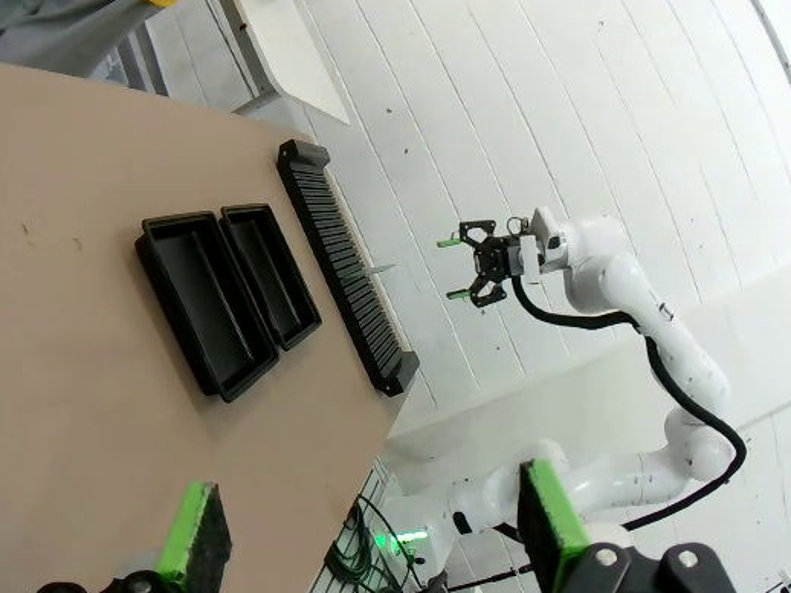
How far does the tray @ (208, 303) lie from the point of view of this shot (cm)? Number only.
57.3

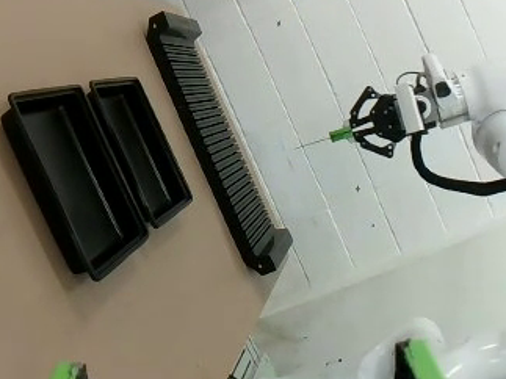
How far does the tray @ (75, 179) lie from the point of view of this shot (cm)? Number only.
57.3

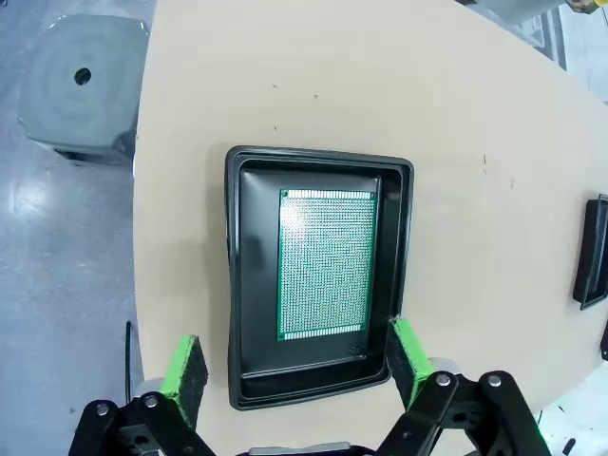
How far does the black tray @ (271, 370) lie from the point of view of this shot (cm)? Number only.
26.4

